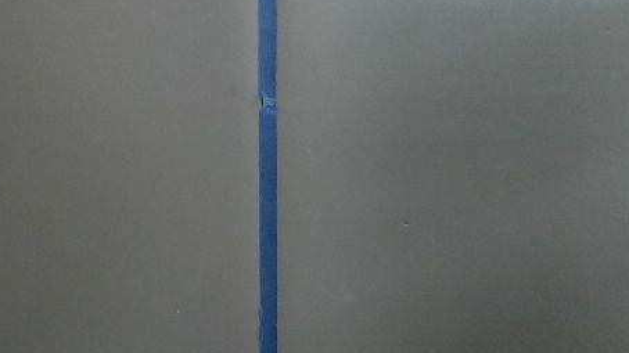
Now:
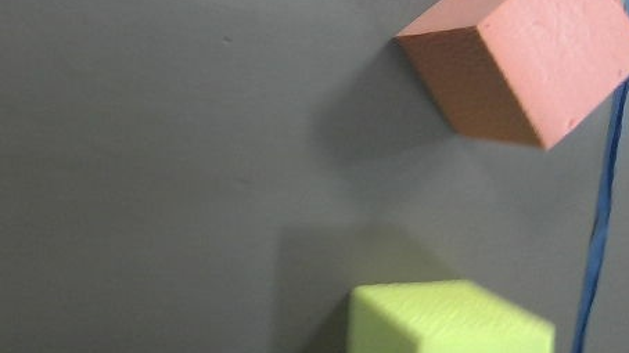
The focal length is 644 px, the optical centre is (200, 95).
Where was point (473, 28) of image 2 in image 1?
out of view
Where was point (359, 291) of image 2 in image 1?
out of view
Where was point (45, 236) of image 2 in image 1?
[484, 199]
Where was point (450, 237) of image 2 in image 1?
out of view
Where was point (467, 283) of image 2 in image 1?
out of view
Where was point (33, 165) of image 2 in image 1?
[470, 147]
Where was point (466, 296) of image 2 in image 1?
out of view
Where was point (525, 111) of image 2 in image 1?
out of view
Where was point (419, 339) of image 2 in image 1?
out of view
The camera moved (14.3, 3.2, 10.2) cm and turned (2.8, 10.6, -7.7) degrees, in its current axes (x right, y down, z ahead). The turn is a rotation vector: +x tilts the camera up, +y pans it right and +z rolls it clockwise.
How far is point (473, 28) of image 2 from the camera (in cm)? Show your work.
Same point in image 1: out of view, so can't triangulate
Estimated depth ~ 24.5 cm
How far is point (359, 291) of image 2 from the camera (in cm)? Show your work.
Same point in image 1: out of view, so can't triangulate
Estimated depth ~ 29.7 cm
